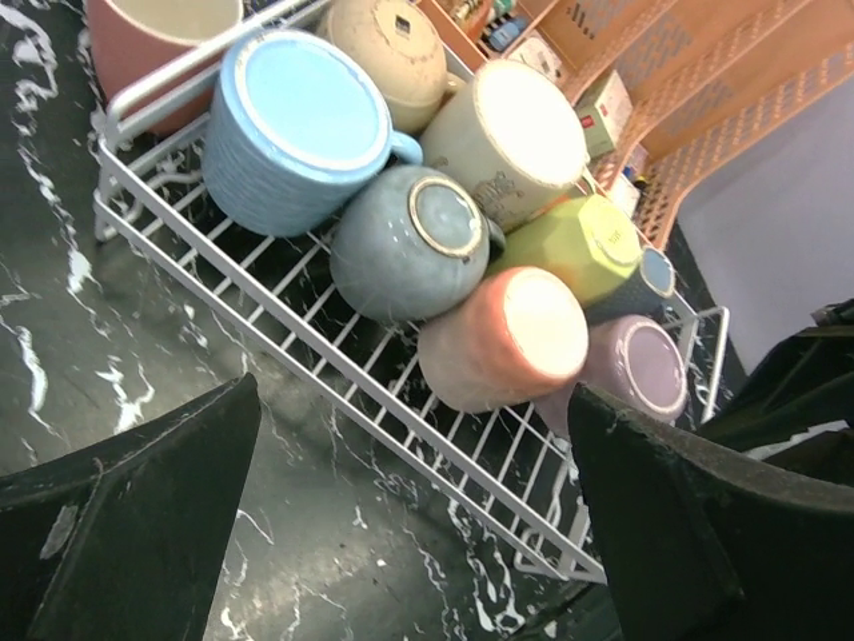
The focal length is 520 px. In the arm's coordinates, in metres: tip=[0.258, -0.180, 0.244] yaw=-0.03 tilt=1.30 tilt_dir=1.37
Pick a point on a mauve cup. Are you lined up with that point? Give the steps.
Mauve cup: at (138, 34)
Where the gripper would land if it went straight down: (222, 465)
Offset right in the picture: about -0.098 m
Offset up in the picture: about 0.211 m
Picture right, in the arm's axes = (cos(yaw), sin(yaw)) = (cos(-0.03), sin(-0.03)) = (1.000, -0.030)
Picture up, in the arm's axes = (-sin(yaw), cos(yaw)) = (0.030, 1.000)
Move = offset right * picture right + offset up * picture up = -0.098 * (1.000, -0.030) + 0.211 * (0.030, 1.000) = (-0.092, 0.214) m
Target = tip + move = (0.258, -0.180) + (-0.092, 0.214) = (0.166, 0.034) m
Length of the move = sqrt((-0.092)^2 + 0.214^2) = 0.233 m
Lined up (within 0.02 m)? 0.233 >= 0.02, so no
